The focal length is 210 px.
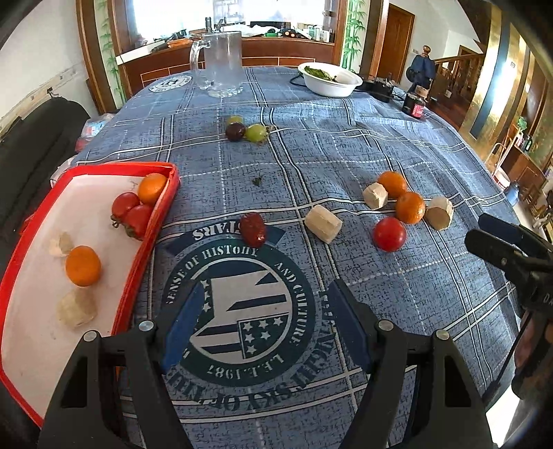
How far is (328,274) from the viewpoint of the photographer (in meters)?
0.168

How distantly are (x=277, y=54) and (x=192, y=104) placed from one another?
0.828m

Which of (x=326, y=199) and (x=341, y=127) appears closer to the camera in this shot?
(x=326, y=199)

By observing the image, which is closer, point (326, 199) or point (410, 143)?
point (326, 199)

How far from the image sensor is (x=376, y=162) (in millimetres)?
259

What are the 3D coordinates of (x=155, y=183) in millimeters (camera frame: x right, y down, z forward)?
(-106, -41, 183)

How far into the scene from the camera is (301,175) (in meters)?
0.231

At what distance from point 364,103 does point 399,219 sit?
0.306 m

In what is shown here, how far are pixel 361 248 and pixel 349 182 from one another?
0.295 feet

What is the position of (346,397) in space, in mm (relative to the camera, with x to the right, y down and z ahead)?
(58, 122, 108)

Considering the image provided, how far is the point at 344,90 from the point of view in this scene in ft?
1.217

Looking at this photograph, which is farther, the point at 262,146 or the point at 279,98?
the point at 279,98

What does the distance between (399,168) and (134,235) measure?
1.079 feet

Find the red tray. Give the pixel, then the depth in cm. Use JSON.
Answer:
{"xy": [162, 214], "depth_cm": 17.8}

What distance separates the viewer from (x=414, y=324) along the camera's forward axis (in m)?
0.135

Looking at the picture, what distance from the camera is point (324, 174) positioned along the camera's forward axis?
235mm

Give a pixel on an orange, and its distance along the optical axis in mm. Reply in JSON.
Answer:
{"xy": [152, 188], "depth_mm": 181}

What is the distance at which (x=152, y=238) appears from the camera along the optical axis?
0.526 ft

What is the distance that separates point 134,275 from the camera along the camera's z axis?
12.9 centimetres
